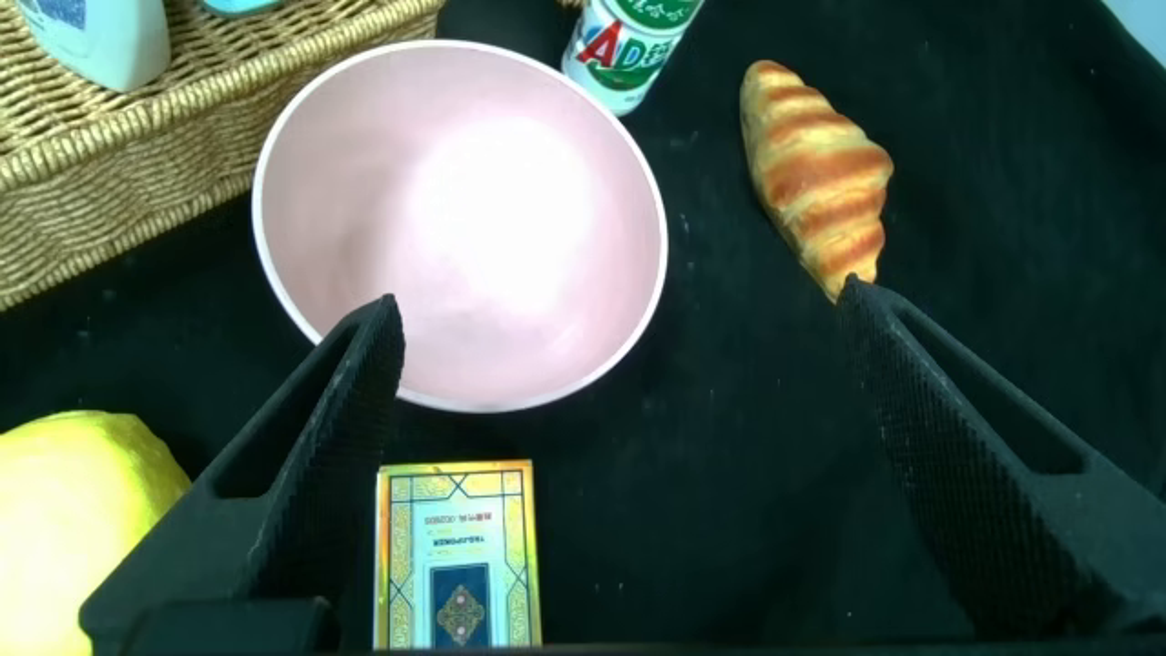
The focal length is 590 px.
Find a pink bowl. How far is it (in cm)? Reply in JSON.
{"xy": [460, 194], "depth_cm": 27.4}
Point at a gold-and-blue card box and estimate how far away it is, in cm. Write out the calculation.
Pixel: (456, 509)
Opposite edges: (378, 557), (534, 553)
Apparent size = √((534 − 378)² + (557 − 553)²) = 156 px
Real size ≈ 5.8 cm
Depth = focal length × real size / apparent size = 590 × 5.8 / 156 = 21.9 cm
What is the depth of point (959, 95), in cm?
44.5
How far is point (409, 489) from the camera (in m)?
0.225
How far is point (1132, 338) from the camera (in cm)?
40.8
